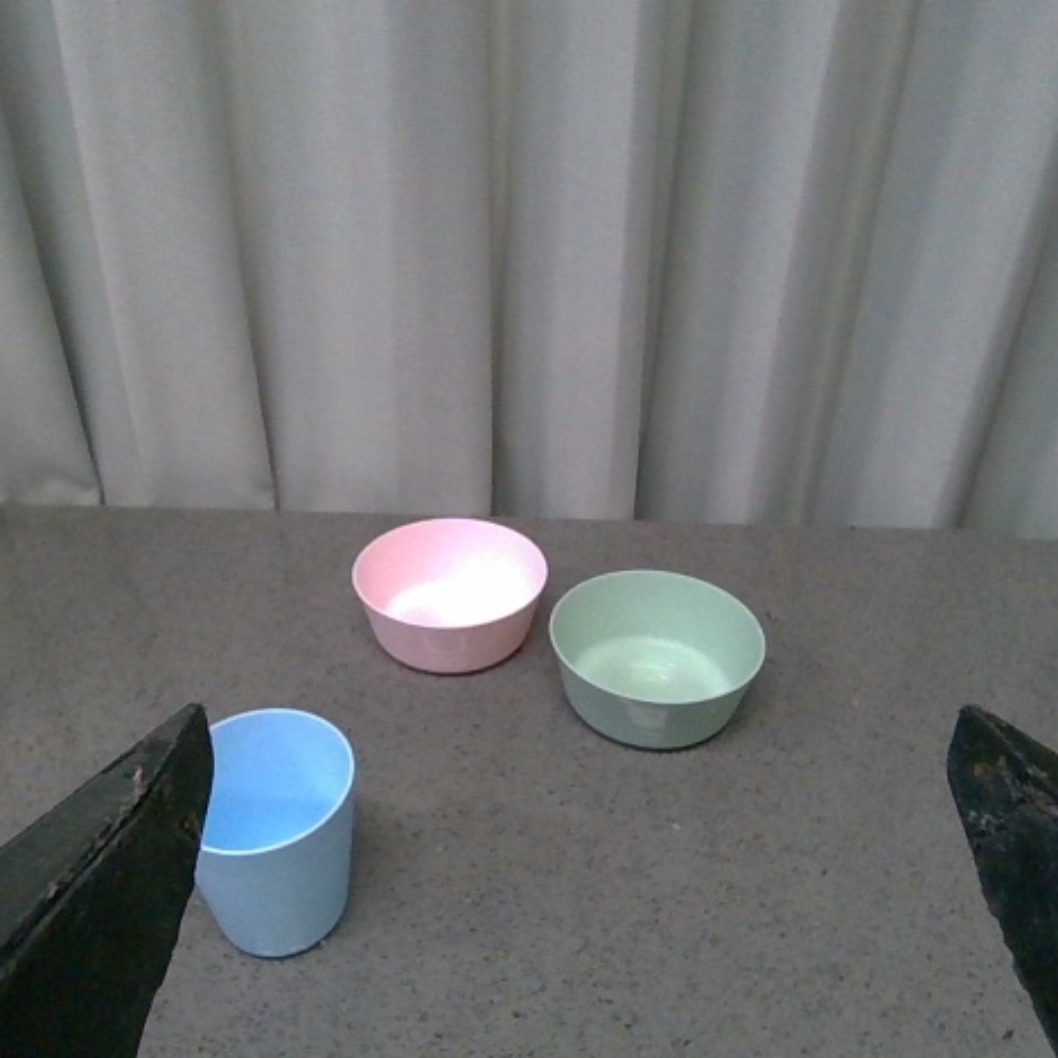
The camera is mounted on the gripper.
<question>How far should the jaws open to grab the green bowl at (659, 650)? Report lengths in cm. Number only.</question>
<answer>11.5</answer>
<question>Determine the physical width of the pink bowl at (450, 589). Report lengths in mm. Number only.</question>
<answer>112</answer>
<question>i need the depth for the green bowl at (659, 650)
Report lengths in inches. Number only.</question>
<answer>21.6</answer>
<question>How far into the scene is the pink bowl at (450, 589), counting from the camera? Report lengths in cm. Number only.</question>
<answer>61.0</answer>
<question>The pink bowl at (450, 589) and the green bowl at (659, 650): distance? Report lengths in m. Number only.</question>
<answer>0.148</answer>
